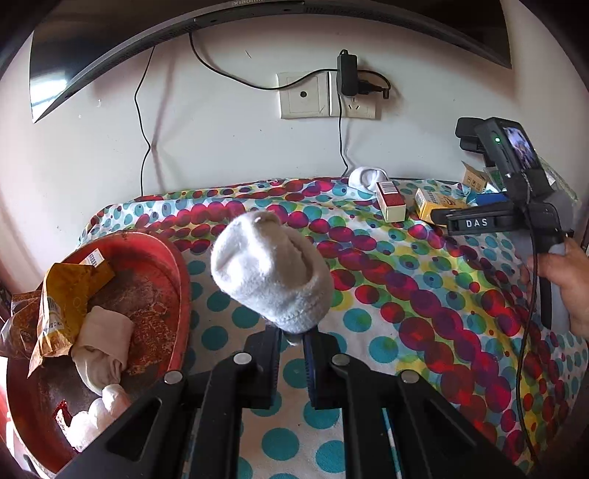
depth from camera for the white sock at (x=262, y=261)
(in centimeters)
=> 8.1 cm, roughly.
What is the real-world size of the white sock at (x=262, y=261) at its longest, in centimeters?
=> It's about 5.6 cm long.
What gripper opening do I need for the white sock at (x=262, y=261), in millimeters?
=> 37 mm
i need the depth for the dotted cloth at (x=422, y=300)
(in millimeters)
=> Around 190 mm.
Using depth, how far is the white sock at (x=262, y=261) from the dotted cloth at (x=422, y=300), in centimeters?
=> The distance is about 18.1 cm.
